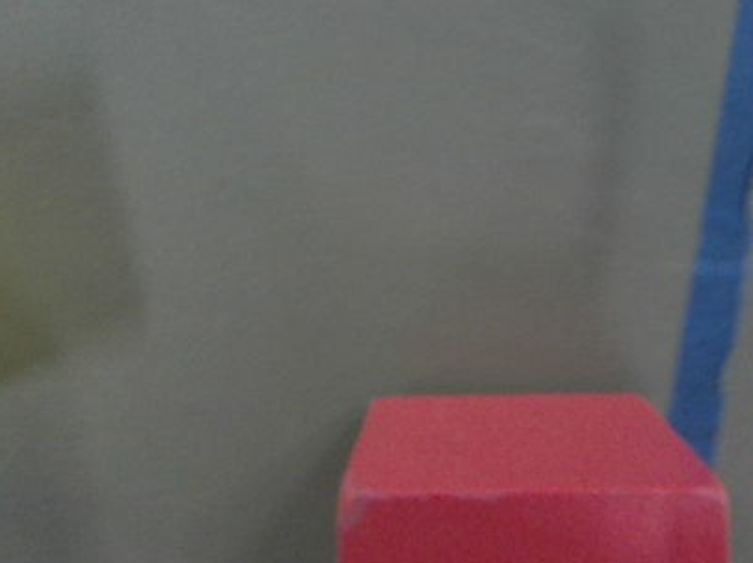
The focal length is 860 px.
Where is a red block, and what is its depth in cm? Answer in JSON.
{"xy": [502, 515], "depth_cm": 11.7}
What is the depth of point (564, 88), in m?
0.180
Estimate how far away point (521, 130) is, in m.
0.179
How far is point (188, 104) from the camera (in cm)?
17.8
